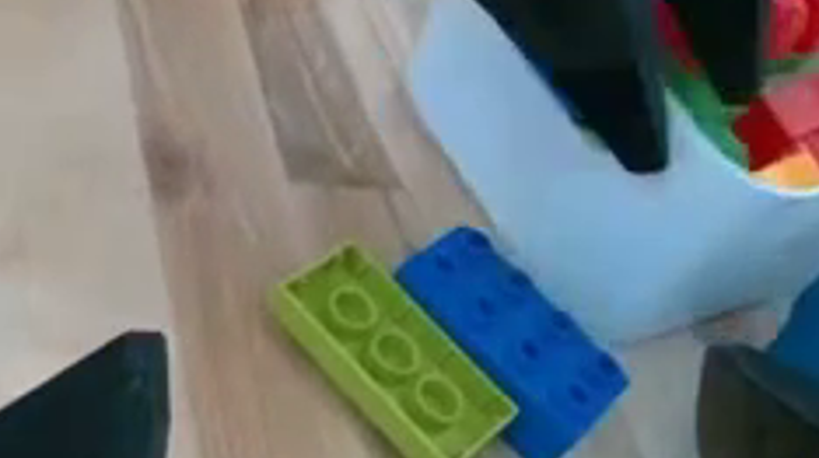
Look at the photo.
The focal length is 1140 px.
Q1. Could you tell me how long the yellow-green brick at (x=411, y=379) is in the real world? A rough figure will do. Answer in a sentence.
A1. In the real world, the longest dimension of the yellow-green brick at (x=411, y=379) is about 63 millimeters.

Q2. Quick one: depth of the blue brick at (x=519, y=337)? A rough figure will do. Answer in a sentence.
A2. The camera sees the blue brick at (x=519, y=337) at a depth of 301 millimeters.

